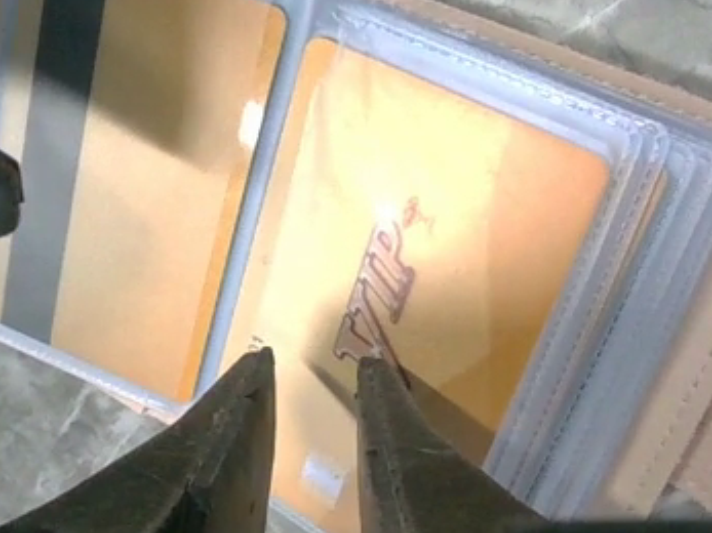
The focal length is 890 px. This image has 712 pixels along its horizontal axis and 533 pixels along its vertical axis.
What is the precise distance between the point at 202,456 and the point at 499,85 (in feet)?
0.227

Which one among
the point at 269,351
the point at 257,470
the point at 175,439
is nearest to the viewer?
the point at 175,439

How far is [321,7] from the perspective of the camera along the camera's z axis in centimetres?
14.9

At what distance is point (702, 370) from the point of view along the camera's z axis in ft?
0.480

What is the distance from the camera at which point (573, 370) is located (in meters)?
0.138

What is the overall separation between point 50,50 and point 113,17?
0.62 inches

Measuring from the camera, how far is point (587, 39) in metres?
0.143

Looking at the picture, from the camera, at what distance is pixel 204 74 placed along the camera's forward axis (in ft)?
0.526

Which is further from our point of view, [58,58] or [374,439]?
[58,58]

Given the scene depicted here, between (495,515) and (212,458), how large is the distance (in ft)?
0.105

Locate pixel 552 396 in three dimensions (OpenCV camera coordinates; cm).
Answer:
(3.1, 2.0, 14.0)

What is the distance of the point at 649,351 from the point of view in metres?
0.142

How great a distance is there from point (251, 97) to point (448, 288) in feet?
0.163

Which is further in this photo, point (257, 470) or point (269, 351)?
point (269, 351)

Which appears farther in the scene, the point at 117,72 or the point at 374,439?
the point at 117,72

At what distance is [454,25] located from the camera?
148mm

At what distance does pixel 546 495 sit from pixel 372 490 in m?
0.070

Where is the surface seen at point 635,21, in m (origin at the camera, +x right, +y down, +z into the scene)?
(0.044, -0.038, 0.139)

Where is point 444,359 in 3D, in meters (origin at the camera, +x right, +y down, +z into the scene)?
(0.014, 0.015, 0.145)

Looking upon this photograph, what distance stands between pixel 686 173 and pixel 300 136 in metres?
0.062

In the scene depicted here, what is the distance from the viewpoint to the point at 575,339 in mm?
135

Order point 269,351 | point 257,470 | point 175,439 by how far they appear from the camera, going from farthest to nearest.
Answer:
1. point 269,351
2. point 257,470
3. point 175,439

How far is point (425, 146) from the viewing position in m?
0.138
